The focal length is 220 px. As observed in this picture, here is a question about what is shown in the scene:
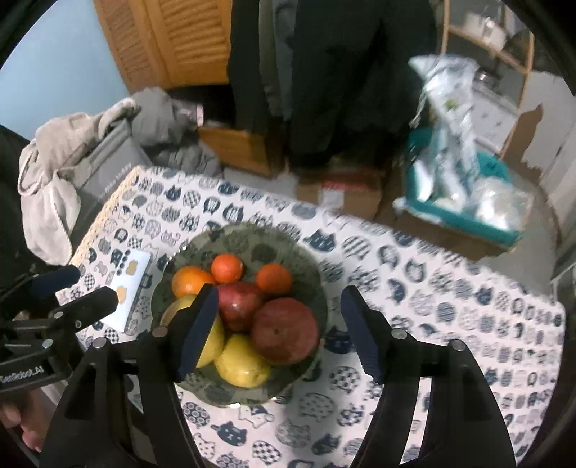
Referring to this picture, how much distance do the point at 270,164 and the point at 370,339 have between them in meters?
0.816

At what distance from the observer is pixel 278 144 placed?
2.601 feet

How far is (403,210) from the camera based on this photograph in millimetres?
416

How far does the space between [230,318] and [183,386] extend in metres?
0.113

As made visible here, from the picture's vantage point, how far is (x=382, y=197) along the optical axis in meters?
0.632

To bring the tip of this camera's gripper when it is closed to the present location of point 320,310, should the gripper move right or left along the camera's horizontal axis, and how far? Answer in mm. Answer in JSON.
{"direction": "right", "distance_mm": 52}

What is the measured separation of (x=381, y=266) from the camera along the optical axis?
27.8cm

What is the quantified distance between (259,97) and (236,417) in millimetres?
640

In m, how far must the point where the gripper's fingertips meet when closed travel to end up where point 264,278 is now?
0.146

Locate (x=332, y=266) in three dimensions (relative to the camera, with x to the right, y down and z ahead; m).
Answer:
(0.075, 0.047, 0.302)

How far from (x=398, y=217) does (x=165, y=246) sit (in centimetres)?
48.5

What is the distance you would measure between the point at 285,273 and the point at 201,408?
22.5 cm

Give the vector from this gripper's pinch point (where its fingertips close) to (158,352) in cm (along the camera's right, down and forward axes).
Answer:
(-4.4, 0.6, -6.6)

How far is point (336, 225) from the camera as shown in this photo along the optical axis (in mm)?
329

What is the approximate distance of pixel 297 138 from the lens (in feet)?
1.599

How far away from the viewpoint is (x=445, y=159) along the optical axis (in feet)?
1.205

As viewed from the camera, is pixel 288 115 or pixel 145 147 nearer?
pixel 288 115

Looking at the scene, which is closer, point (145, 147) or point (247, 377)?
point (247, 377)

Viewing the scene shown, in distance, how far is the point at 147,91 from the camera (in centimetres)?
59.4

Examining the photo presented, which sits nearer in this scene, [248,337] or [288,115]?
[248,337]

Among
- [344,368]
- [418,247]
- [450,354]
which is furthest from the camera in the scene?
[418,247]

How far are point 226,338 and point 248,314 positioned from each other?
0.134ft

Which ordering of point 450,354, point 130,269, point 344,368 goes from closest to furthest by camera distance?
point 450,354, point 344,368, point 130,269

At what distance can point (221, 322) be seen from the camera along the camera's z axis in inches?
8.67

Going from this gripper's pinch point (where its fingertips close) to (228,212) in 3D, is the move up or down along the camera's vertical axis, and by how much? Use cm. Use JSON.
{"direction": "up", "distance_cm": 7.2}

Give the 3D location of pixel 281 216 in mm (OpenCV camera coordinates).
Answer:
(5, -26, 353)

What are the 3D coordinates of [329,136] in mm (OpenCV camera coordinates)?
(123, -230, 488)
